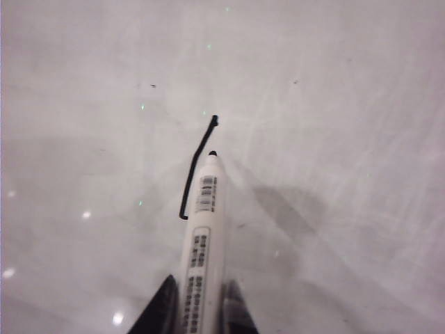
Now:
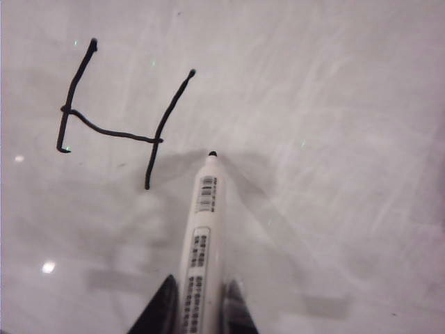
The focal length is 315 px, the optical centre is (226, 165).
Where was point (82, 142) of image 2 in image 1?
hidden
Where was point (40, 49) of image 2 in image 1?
[165, 130]
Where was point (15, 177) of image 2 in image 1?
[140, 246]
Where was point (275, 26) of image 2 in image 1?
[396, 79]
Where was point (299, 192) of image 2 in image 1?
[436, 238]
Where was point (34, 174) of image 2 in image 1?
[157, 241]
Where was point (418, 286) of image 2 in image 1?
out of view
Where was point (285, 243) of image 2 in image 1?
[423, 293]
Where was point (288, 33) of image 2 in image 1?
[411, 83]
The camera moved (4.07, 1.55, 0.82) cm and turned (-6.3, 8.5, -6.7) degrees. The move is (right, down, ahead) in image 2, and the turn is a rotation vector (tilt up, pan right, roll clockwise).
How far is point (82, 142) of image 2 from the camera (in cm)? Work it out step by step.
Match in image 1: hidden, so can't triangulate
Estimated depth: about 19.3 cm
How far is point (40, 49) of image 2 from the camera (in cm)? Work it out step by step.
Match in image 1: (165, 130)
Lens distortion: small
Corrected for the turn = (165, 130) rotated by (6.3, -8.5, 6.7) degrees = (120, 82)
Disparity in x = 120 - 40 = 80 px
Pixels from centre = 120 - 226 = -106 px
Depth = (focal length * move right - pixels from centre * move ahead) / disparity = (315 * 4.07 - (-106) * 0.82) / 80 = (1282.05 - (-86.92)) / 80 = 1368.97 / 80 = 17.1 cm
